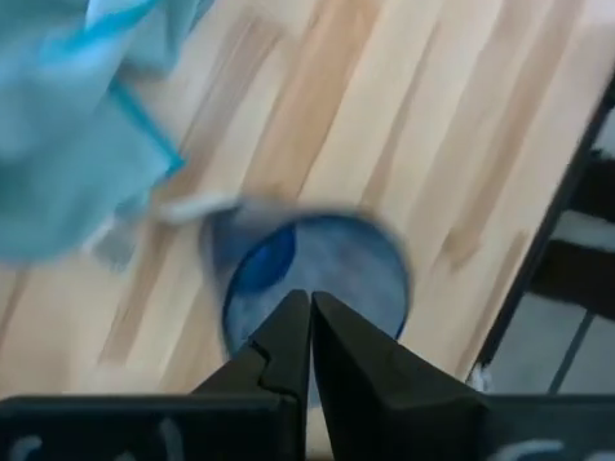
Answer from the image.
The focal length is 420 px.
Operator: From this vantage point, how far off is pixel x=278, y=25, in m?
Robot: about 0.257 m
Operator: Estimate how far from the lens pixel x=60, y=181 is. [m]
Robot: about 0.195 m
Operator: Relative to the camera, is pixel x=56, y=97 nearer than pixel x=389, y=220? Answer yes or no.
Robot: yes
